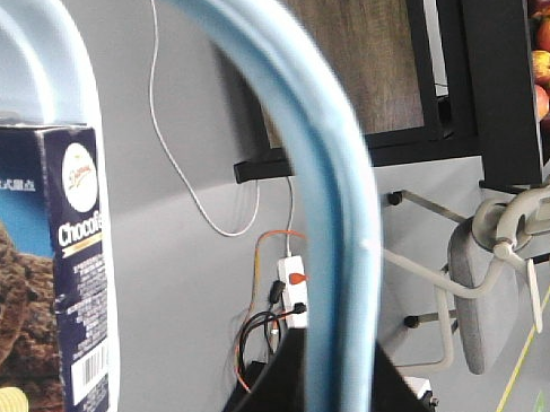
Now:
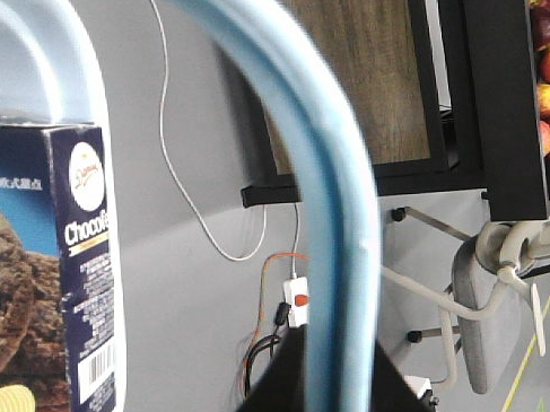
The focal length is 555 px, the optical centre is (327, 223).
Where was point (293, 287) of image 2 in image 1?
[287, 265]
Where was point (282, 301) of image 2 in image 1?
[277, 280]
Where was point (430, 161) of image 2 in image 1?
[424, 130]
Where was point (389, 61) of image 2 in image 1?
[381, 27]
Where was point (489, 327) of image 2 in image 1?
[486, 306]
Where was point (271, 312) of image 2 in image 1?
[265, 289]
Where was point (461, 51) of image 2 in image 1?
[454, 11]
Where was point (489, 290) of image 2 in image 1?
[485, 268]
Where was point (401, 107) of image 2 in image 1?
[394, 74]
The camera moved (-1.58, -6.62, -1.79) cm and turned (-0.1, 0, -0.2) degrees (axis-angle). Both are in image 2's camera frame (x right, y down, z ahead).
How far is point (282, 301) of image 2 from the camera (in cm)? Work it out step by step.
Match in image 1: (277, 280)
Lens distortion: small
Corrected for the turn = (277, 280) rotated by (0.1, 0, 0.2) degrees = (277, 279)
Disparity in y = 279 − 301 = -22 px
Pixels from centre = 279 − 223 = 56 px
Depth = (focal length × move down − pixels from centre × move ahead) ÷ disparity = (555 × (-6.62) − 56 × (-1.79)) ÷ (-22) = (-3674.1 − (-100.24)) ÷ (-22) = -3573.86 ÷ (-22) = 162.4 cm
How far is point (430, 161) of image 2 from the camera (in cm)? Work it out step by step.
Match in image 1: (424, 130)
Lens distortion: small
Corrected for the turn = (424, 130) rotated by (0.1, 0, 0.2) degrees = (424, 129)
Disparity in y = 129 − 161 = -32 px
Pixels from centre = 129 − 223 = -94 px
Depth = (focal length × move down − pixels from centre × move ahead) ÷ disparity = (555 × (-6.62) − (-94) × (-1.79)) ÷ (-32) = (-3674.1 − 168.26) ÷ (-32) = -3842.36 ÷ (-32) = 120.1 cm
